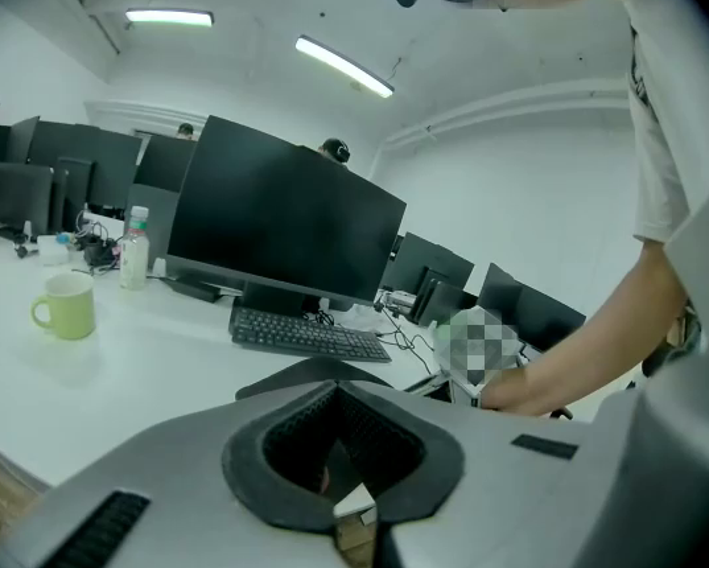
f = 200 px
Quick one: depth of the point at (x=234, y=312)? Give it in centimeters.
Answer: ~44.0 cm
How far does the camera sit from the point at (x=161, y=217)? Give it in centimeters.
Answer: ~39.9 cm
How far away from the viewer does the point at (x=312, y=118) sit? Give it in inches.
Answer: ~99.3 in
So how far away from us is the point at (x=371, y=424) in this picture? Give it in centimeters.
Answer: ~7.3 cm
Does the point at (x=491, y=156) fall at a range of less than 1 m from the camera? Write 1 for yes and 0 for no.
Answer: 0
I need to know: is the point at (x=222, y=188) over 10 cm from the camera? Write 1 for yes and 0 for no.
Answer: 1
